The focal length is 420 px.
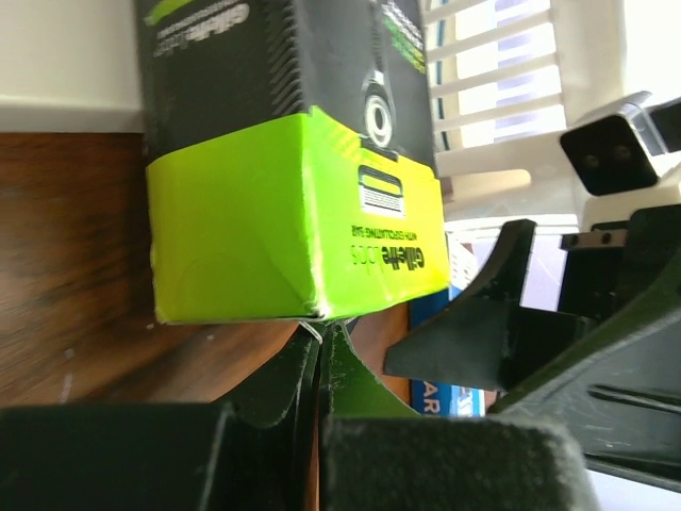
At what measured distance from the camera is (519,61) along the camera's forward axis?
0.245 metres

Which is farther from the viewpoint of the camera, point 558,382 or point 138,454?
point 558,382

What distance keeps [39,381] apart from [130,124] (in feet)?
0.252

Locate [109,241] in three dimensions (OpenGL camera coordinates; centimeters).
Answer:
(-7.5, 0.6, -13.0)

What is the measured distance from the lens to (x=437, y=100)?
10.94 inches

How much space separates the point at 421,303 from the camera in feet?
1.108

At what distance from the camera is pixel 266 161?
0.093m

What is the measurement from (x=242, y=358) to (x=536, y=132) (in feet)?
0.709

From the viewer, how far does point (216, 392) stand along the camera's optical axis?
0.161 meters

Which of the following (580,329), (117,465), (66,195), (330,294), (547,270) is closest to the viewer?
(117,465)

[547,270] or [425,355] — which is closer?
[425,355]

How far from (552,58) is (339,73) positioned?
176 mm

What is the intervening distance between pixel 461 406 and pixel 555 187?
182 mm

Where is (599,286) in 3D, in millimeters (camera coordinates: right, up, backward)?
(131, -14, -213)

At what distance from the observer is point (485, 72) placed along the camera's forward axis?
248 mm

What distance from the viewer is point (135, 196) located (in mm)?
139

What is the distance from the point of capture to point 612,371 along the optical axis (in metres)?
0.128

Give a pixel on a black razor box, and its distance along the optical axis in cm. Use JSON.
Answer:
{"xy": [293, 228], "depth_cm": 9.0}
